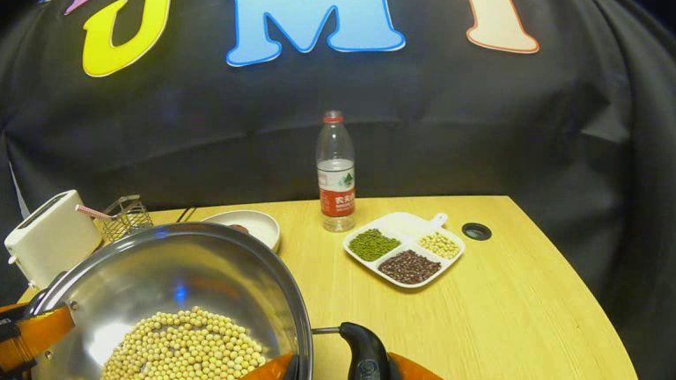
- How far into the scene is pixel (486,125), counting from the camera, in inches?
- 20.3 inches
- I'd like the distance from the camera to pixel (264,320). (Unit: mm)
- 181 millimetres
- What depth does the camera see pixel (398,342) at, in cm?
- 26.1 centimetres
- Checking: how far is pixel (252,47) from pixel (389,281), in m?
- 0.554 metres
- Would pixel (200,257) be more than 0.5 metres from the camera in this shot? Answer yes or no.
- No
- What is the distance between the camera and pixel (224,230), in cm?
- 20.8 centimetres
